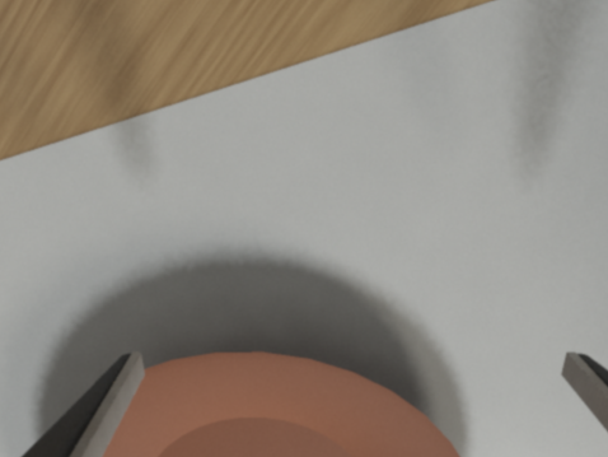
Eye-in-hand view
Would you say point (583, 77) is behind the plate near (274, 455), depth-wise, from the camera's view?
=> no
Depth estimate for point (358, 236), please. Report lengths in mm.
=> about 128 millimetres
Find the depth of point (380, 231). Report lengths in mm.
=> about 127 millimetres
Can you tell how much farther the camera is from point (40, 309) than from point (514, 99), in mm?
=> about 21 millimetres
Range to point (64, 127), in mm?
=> about 119 millimetres
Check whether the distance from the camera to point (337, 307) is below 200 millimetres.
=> yes
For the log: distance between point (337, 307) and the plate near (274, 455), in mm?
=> about 57 millimetres
